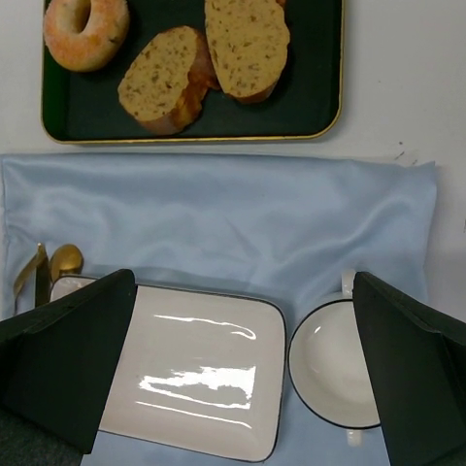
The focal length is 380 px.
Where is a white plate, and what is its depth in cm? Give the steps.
Location: (197, 382)
Edges: (184, 447), (217, 295)
Apparent size = √((217 − 184)² + (447 − 295)²) = 156 px
Physical size ≈ 15.2 cm
Distance = focal length × physical size ÷ apparent size = 380 × 15.2 ÷ 156 = 37.0 cm
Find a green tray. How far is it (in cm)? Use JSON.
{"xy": [83, 112], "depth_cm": 41.4}
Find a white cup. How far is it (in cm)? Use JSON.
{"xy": [327, 366], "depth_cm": 34.1}
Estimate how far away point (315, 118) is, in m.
0.361
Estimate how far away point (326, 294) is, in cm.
35.0
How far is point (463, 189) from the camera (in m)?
0.335
